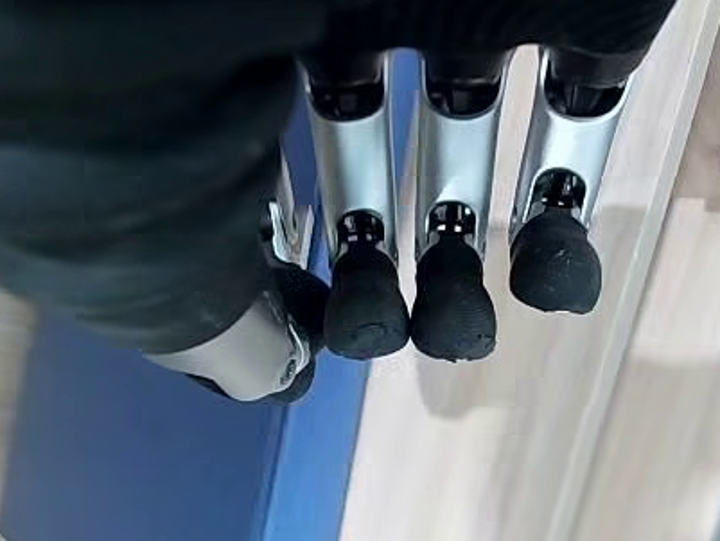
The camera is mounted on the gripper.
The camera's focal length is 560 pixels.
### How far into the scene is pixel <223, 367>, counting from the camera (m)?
0.098 meters

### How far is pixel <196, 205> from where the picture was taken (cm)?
6.5 centimeters

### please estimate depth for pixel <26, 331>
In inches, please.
12.8 inches

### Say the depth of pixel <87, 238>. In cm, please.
6.2 centimeters

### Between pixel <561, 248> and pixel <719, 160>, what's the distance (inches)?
15.6 inches

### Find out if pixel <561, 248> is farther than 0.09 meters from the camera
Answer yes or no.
Yes

